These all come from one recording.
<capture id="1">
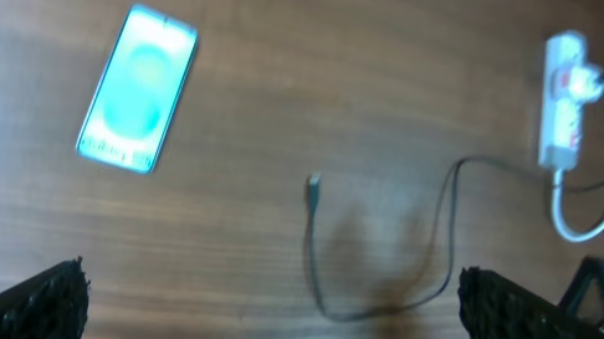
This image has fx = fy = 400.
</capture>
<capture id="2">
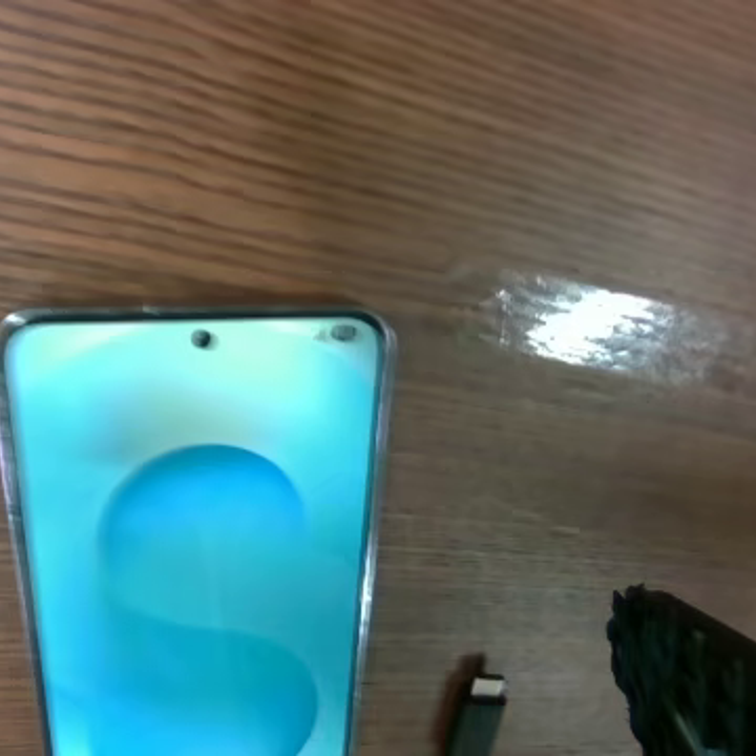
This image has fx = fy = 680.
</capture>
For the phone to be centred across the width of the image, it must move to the right.
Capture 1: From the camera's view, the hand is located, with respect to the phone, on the right.
